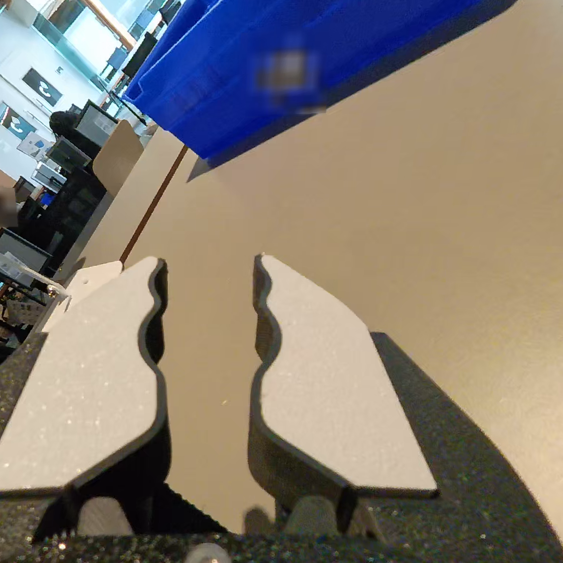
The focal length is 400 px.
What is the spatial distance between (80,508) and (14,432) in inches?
0.73

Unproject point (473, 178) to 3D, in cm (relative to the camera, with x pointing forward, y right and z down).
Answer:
(20.4, 8.3, -4.5)

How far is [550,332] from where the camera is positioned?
148mm

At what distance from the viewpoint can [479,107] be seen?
23.0 cm

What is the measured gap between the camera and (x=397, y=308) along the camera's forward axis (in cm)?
18.6

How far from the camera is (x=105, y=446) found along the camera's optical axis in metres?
0.06

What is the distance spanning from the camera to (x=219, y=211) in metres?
0.35

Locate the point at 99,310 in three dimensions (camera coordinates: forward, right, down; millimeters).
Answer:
(95, -47, 8)

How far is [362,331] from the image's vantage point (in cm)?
10.2

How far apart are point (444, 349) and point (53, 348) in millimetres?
137

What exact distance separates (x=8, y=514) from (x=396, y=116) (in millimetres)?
275

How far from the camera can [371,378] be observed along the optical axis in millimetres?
88

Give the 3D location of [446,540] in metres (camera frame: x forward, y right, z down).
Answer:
(0.061, 0.022, 0.037)

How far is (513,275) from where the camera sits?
16.6cm

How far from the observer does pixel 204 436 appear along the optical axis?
20.6 cm
